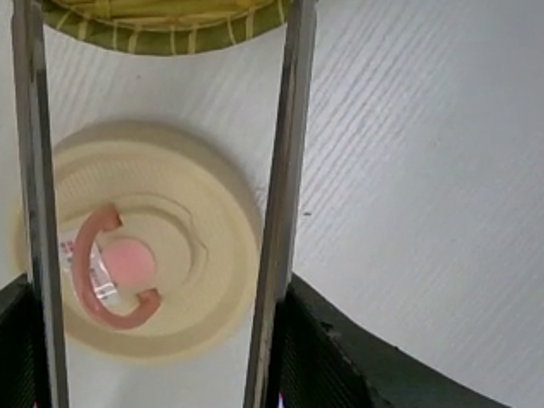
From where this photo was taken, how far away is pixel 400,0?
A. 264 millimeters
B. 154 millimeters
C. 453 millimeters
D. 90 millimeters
A.
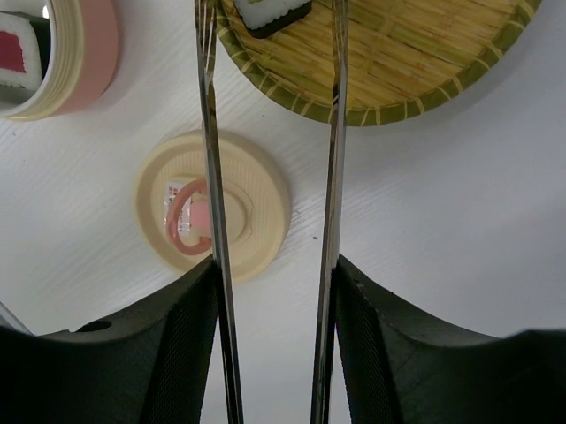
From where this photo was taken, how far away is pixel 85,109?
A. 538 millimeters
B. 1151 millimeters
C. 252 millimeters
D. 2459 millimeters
C.
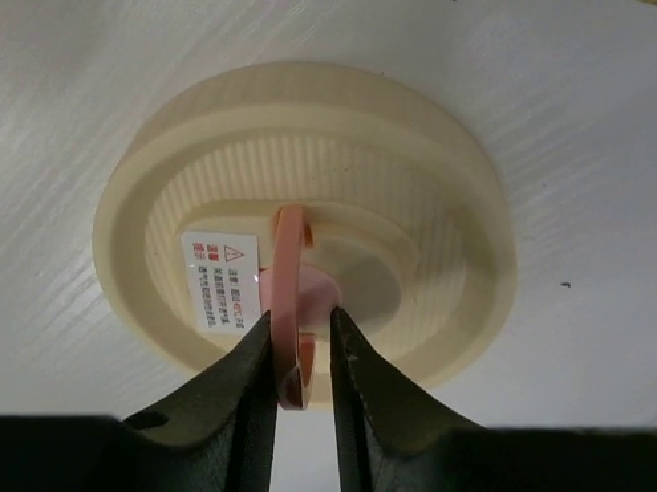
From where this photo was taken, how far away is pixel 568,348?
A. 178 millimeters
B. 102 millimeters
A.
